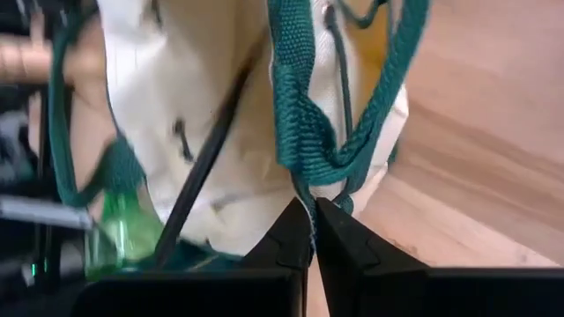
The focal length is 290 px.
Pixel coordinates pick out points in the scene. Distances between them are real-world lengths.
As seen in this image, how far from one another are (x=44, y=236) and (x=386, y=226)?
733 millimetres

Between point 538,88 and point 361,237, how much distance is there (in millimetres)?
163

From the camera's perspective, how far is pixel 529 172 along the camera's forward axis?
0.544 feet

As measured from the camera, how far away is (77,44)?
45.0 cm

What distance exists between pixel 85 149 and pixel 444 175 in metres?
0.54

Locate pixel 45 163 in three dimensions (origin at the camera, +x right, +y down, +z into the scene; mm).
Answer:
(-453, 9, 525)

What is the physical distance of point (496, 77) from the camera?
16.9 centimetres

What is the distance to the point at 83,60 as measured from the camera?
0.45 m

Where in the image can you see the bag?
[306,195]

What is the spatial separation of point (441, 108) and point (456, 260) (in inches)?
4.08

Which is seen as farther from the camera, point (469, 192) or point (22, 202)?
point (22, 202)

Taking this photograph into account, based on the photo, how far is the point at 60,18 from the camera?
43.3cm

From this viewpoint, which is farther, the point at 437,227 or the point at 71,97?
the point at 71,97

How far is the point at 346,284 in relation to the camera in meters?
0.07

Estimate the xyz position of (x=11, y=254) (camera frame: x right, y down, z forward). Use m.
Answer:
(-0.581, 0.201, 0.593)

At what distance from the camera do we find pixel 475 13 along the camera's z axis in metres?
0.17

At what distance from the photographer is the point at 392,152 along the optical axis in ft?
0.68

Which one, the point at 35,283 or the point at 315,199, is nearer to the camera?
the point at 315,199
